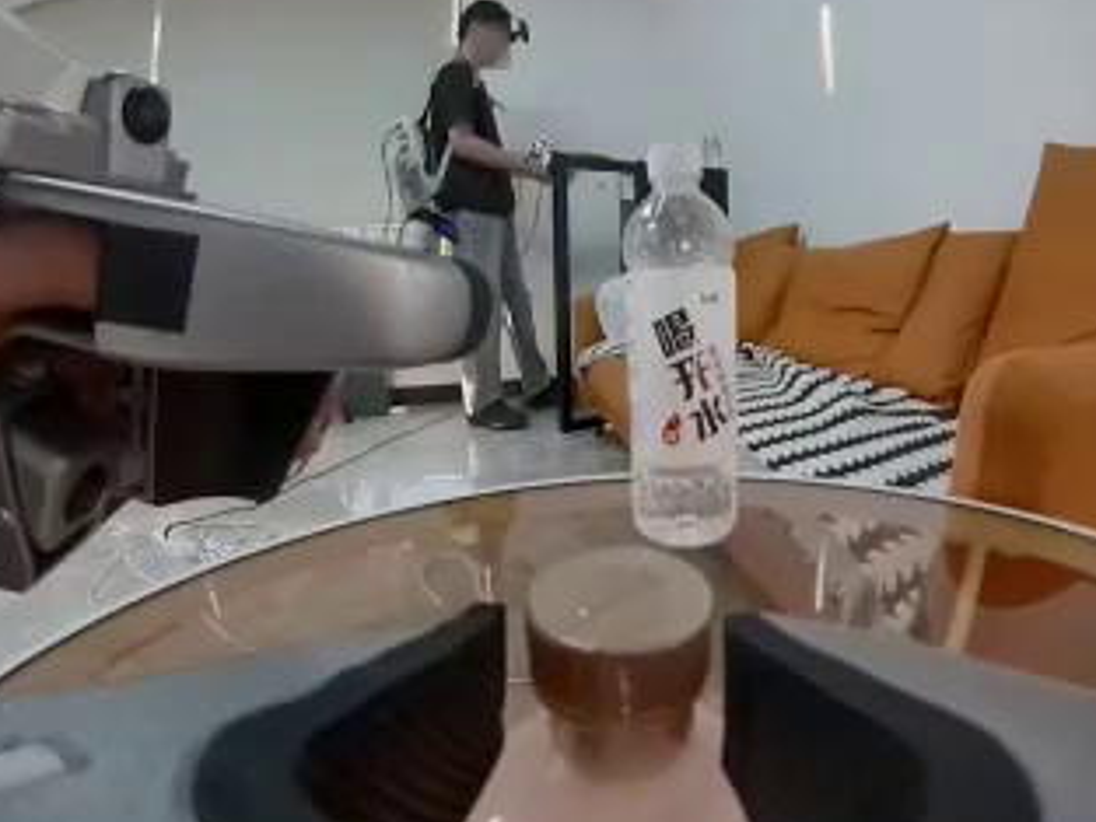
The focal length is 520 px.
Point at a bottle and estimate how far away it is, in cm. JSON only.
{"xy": [674, 239], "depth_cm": 28.4}
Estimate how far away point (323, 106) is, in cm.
258.6
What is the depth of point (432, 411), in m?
2.590
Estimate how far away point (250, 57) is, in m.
2.450
